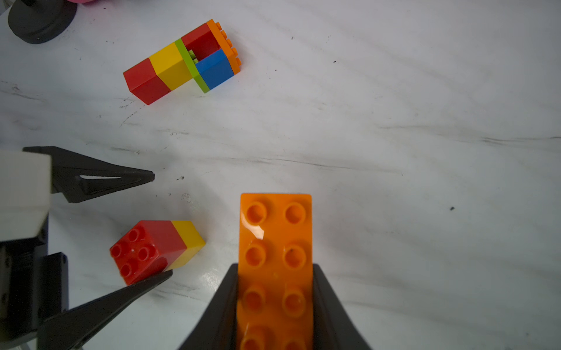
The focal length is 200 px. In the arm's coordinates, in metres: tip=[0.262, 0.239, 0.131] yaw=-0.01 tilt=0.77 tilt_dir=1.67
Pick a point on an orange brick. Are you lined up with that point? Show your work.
Orange brick: pixel (275, 272)
Going straight down, the gripper lands at: (275, 279)
Gap right in the picture ≈ 0.003 m
Gap up in the picture ≈ 0.006 m
Picture right, in the arm's axes = (cos(yaw), sin(yaw)) = (cos(-0.01), sin(-0.01)) = (1.000, -0.010)
Picture up, in the arm's axes = (-sin(yaw), cos(yaw)) = (0.010, 1.000)
Move = gap right × picture right + gap up × picture up = 0.003 × (1.000, -0.010) + 0.006 × (0.010, 1.000) = (0.003, 0.006) m
Goal = tip + move = (0.262, 0.239) + (0.003, 0.006) = (0.265, 0.245) m
Length of the move = √(0.003² + 0.006²) = 0.007 m
Lined up (within 0.02 m)? 0.007 < 0.02, so yes
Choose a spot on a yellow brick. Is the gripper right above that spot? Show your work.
Yellow brick: pixel (168, 63)
Going straight down, the gripper lands at: (275, 279)
Gap right in the picture ≈ -0.142 m
Gap up in the picture ≈ 0.208 m
Picture right, in the arm's axes = (cos(yaw), sin(yaw)) = (cos(-0.01), sin(-0.01)) = (1.000, -0.010)
Picture up, in the arm's axes = (-sin(yaw), cos(yaw)) = (0.010, 1.000)
Move = gap right × picture right + gap up × picture up = -0.142 × (1.000, -0.010) + 0.208 × (0.010, 1.000) = (-0.140, 0.209) m
Goal = tip + move = (0.262, 0.239) + (-0.140, 0.209) = (0.122, 0.448) m
Length of the move = √((-0.140)² + 0.209²) = 0.252 m
Lined up (within 0.02 m)? 0.252 ≥ 0.02, so no
